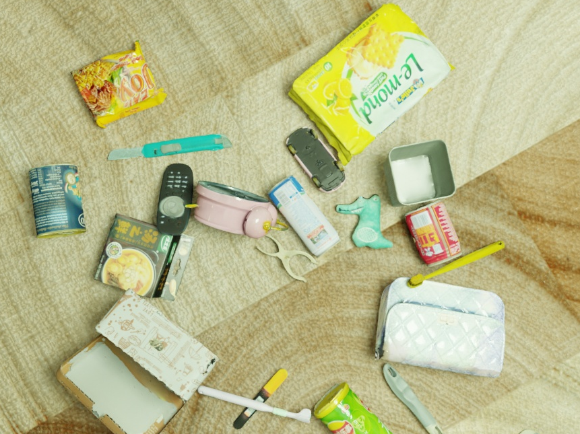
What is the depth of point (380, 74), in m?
0.974
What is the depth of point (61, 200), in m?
0.953
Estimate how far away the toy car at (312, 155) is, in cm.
101.7
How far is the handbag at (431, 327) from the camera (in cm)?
97.2
